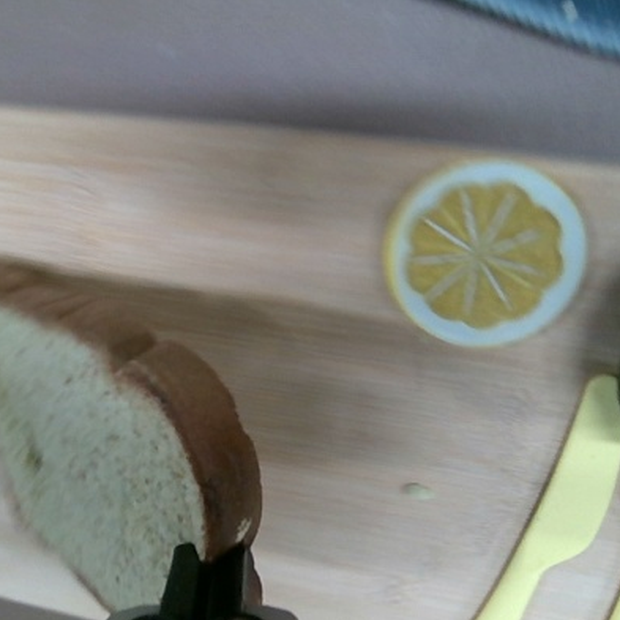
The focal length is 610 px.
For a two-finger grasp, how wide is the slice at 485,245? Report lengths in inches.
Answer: Around 2.3in
